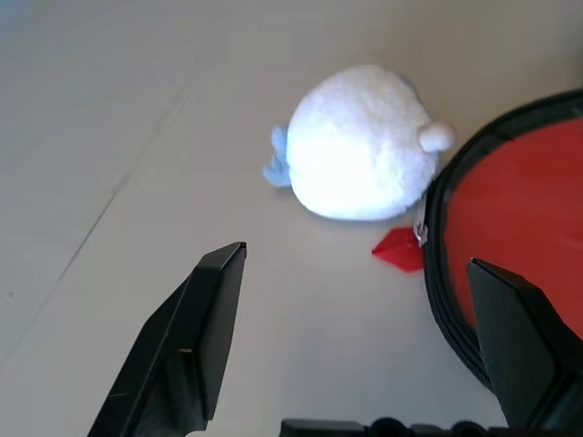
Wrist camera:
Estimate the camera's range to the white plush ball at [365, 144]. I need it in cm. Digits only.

20.7

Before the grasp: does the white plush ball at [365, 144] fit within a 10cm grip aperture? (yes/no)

Yes

